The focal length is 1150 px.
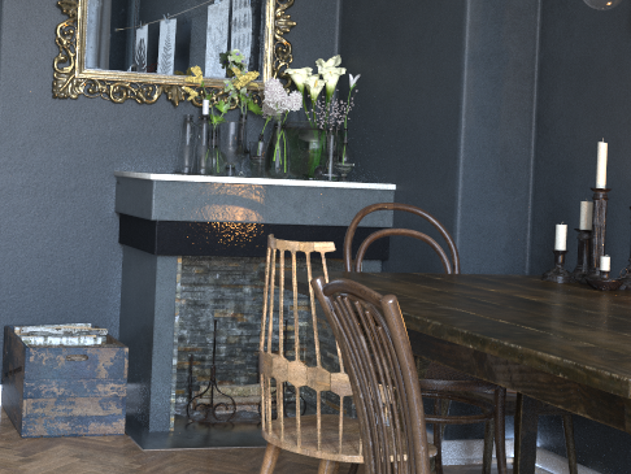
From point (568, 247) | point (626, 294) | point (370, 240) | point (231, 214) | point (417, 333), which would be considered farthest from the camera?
point (231, 214)

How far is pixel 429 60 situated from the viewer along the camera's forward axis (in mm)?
4351

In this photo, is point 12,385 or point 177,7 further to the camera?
point 177,7

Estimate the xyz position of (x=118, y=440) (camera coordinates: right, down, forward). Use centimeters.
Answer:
(-71, 74, 417)

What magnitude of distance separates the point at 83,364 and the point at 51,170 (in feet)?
2.99

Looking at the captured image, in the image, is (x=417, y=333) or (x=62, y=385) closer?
(x=417, y=333)

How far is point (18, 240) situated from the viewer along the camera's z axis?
4.63 m

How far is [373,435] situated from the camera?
7.28 feet

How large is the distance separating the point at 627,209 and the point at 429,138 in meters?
0.85

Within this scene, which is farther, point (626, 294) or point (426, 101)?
point (426, 101)

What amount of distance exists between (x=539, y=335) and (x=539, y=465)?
206 centimetres

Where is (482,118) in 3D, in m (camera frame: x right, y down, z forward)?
(0.59, -0.42, 4.16)

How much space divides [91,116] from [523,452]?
229 cm

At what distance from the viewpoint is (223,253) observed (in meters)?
4.36

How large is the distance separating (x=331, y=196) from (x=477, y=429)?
101 cm

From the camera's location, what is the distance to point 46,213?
466cm

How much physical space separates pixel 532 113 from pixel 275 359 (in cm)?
189

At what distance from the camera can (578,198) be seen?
4.00 m

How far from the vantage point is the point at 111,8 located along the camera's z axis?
4.68 m

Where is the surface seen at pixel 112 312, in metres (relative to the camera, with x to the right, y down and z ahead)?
(-0.85, 0.32, 4.80)

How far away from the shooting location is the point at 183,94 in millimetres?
4810

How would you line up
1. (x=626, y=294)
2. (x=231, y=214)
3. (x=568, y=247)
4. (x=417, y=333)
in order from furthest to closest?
(x=231, y=214) > (x=568, y=247) > (x=626, y=294) > (x=417, y=333)

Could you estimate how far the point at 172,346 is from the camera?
4.34 m
